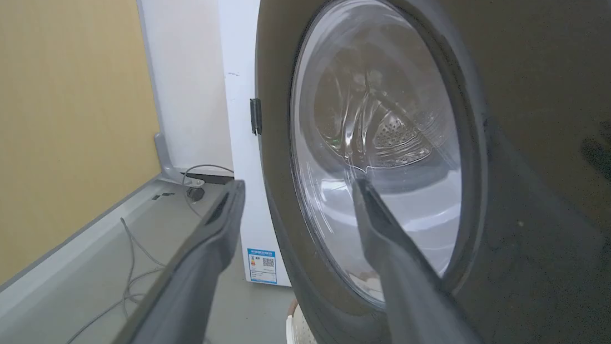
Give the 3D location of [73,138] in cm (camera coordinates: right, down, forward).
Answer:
(-68.2, -9.9, 77.0)

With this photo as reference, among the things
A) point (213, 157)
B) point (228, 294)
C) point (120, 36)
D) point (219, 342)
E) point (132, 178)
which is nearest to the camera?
point (219, 342)

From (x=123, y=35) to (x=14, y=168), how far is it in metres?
0.524

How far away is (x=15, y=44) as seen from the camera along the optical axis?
0.590 m

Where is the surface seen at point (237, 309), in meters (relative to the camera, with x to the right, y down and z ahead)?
(-0.172, 0.343, 0.673)

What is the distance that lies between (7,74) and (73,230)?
0.461 m

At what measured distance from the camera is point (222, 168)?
117.6cm

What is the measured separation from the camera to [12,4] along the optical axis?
1.855 ft

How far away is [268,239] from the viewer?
2.058 ft

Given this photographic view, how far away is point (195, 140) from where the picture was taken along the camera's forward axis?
115.2 cm

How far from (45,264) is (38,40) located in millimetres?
603

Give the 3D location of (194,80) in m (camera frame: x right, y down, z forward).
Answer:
(-0.427, -0.350, 1.029)

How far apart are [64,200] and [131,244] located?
23.4 cm

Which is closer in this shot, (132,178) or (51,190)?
(51,190)

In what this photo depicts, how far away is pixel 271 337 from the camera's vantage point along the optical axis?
0.609 metres

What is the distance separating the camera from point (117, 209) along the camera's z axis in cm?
96.3

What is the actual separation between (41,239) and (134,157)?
1.269 ft

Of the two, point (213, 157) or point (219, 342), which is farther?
point (213, 157)

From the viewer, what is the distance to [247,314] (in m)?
0.659

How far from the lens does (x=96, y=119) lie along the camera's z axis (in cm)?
83.6

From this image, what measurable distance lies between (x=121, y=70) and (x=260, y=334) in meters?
0.928

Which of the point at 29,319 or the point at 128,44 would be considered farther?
the point at 128,44

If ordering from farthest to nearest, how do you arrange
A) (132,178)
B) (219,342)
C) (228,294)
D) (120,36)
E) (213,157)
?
1. (213,157)
2. (132,178)
3. (120,36)
4. (228,294)
5. (219,342)
